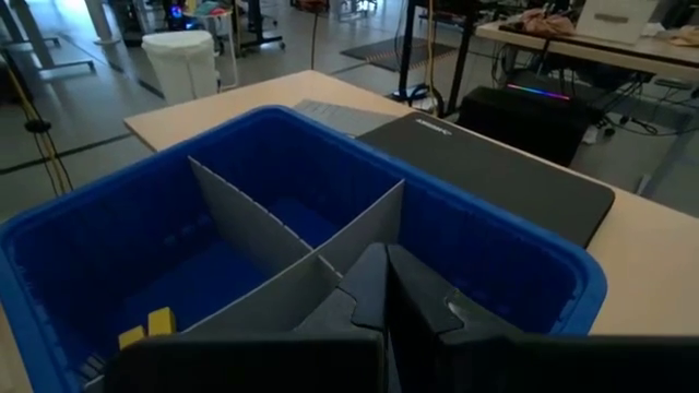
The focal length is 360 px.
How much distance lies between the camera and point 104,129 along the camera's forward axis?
2.623 metres

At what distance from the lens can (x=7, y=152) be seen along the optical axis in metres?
2.330

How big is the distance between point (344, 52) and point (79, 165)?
2.885 metres

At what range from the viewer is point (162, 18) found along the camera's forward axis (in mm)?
4257

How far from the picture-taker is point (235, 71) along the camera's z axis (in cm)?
330.8

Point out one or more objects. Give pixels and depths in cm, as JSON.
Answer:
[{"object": "grey slotted divider", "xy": [273, 236], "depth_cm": 47.7}]

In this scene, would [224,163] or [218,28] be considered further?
[218,28]

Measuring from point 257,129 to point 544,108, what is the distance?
1643 millimetres

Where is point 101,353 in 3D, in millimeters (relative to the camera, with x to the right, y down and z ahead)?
(-340, 210, 475)

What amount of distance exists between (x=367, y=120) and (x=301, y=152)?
0.523m

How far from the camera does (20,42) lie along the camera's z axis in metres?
3.489

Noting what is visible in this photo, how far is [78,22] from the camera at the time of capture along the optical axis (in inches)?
172.38

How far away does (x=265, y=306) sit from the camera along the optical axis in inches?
14.83

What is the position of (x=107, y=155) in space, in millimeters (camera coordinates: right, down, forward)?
(-1628, -285, 2342)

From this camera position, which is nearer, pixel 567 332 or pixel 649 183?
pixel 567 332

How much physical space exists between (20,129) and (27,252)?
119.37 inches

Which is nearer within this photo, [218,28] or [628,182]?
[628,182]

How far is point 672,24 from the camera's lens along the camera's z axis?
1956 mm
